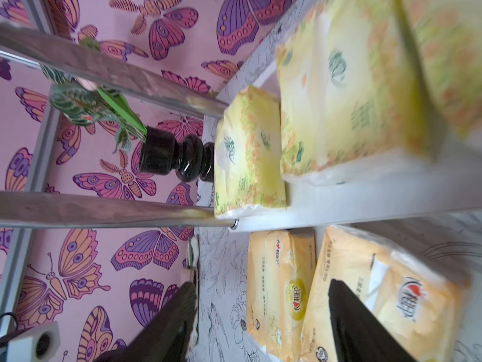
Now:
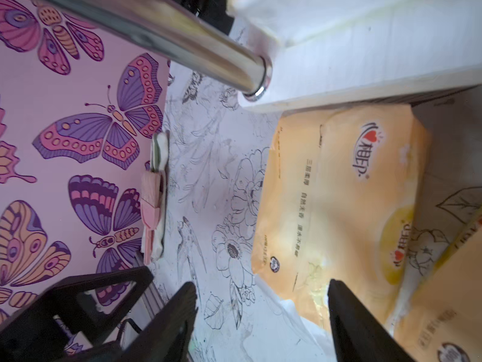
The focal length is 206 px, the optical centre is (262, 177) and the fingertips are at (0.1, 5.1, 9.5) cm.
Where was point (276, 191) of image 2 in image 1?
[252, 277]
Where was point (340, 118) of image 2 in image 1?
[269, 236]
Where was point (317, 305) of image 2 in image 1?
[275, 343]
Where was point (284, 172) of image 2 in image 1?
[255, 265]
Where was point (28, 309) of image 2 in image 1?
out of view
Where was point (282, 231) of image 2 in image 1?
[257, 301]
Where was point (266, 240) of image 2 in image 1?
[252, 309]
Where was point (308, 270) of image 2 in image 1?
[269, 322]
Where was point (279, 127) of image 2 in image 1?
[250, 239]
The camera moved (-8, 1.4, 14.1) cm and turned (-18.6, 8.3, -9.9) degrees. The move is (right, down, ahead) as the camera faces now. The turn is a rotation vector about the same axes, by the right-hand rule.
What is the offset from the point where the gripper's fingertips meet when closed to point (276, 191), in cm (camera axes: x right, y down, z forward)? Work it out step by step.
Match in image 1: (252, 277)
Lens distortion: small
Corrected for the turn = (252, 277) rotated by (18.6, -8.3, 9.9) degrees = (213, 199)
Shift in x = 213 - 276 = -63 px
Pixels from centre = 213 - 262 = -49 px
Depth = (focal length * move right - pixels from centre * move ahead) / shift = (206 * (-8) - (-49) * 14.1) / (-63) = (-1648 - (-690.9)) / (-63) = -957.1 / (-63) = 15.2 cm
Right of the camera = (x - centre x) * depth / focal length = (276 - 262) * 15.2 / 206 = 1.0 cm
Down from the camera = (y - centre y) * depth / focal length = (191 - 177) * 15.2 / 206 = 1.0 cm
Offset = (right, down, depth) - fingertips = (1.0, 1.0, 15.2) - (0.1, 5.1, 9.5) = (0.9, -4.1, 5.7) cm
Would closing now pinch that exact spot? no
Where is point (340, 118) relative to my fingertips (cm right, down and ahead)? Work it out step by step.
Match in image 1: (269, 236)
Lens distortion: small
Corrected for the turn = (269, 236) rotated by (18.6, -8.3, 9.9) degrees = (235, 166)
Shift in x = 235 - 340 = -105 px
Pixels from centre = 235 - 262 = -27 px
Depth = (focal length * move right - pixels from centre * move ahead) / shift = (206 * (-8) - (-27) * 14.1) / (-105) = (-1648 - (-380.7)) / (-105) = -1267.3 / (-105) = 12.1 cm
Right of the camera ~ 4.5 cm
Down from the camera ~ -3.2 cm
Offset = (right, down, depth) - fingertips = (4.5, -3.2, 12.1) - (0.1, 5.1, 9.5) = (4.4, -8.3, 2.6) cm
Would closing now pinch that exact spot? no
